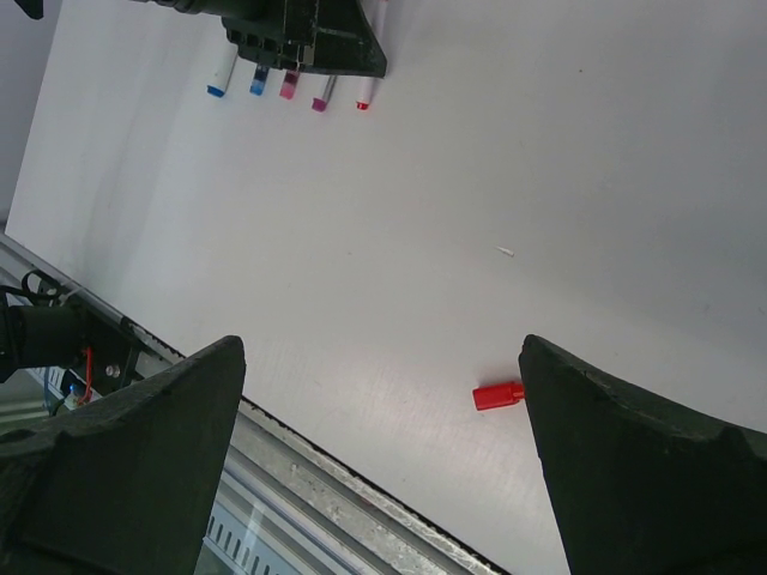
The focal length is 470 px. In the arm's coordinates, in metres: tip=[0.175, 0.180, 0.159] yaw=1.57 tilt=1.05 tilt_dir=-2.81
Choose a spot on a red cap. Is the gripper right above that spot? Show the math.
Red cap: pixel (505, 394)
Spot straight below the gripper: (509, 329)
Gap right in the picture ≈ -0.001 m
Gap up in the picture ≈ -0.037 m
Picture right, in the arm's axes = (cos(yaw), sin(yaw)) = (cos(1.57), sin(1.57)) = (0.001, 1.000)
Picture up, in the arm's axes = (-sin(yaw), cos(yaw)) = (-1.000, 0.001)
Move = gap right × picture right + gap up × picture up = -0.001 × (0.001, 1.000) + (-0.037) × (-1.000, 0.001) = (0.037, -0.001) m
New position = tip + move = (0.175, 0.180) + (0.037, -0.001) = (0.212, 0.179) m
Length of the move = √(0.037² + (-0.001)²) = 0.037 m
Lined up (within 0.02 m)? 0.037 ≥ 0.02, so no
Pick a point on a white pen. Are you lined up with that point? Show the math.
White pen: pixel (366, 83)
Spot straight below the gripper: (509, 329)
Gap right in the picture ≈ -0.104 m
Gap up in the picture ≈ 0.182 m
Picture right, in the arm's axes = (cos(yaw), sin(yaw)) = (cos(1.57), sin(1.57)) = (0.001, 1.000)
Picture up, in the arm's axes = (-sin(yaw), cos(yaw)) = (-1.000, 0.001)
Move = gap right × picture right + gap up × picture up = -0.104 × (0.001, 1.000) + 0.182 × (-1.000, 0.001) = (-0.182, -0.104) m
New position = tip + move = (0.175, 0.180) + (-0.182, -0.104) = (-0.007, 0.076) m
Length of the move = √((-0.182)² + (-0.104)²) = 0.210 m
Lined up (within 0.02 m)? 0.210 ≥ 0.02, so no
